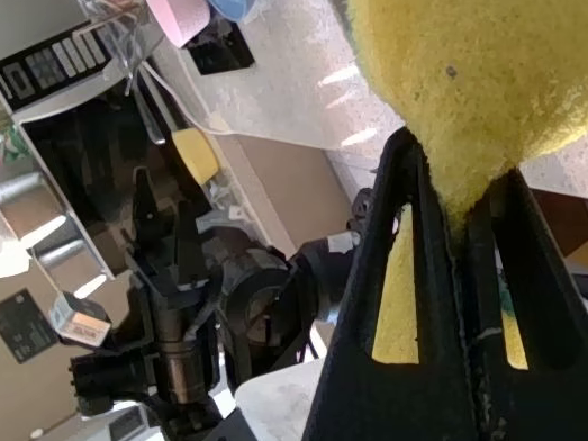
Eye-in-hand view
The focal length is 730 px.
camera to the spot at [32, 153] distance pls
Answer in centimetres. 144.0 centimetres or so.
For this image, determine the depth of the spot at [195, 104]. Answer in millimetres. Looks like 1275 millimetres.
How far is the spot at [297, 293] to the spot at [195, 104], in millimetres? The distance is about 664 millimetres.
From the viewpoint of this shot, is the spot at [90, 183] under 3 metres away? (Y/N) Y
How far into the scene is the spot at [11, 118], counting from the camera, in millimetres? The depth is 1403 millimetres.
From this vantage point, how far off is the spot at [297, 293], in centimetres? Roughly 69.5 centimetres.
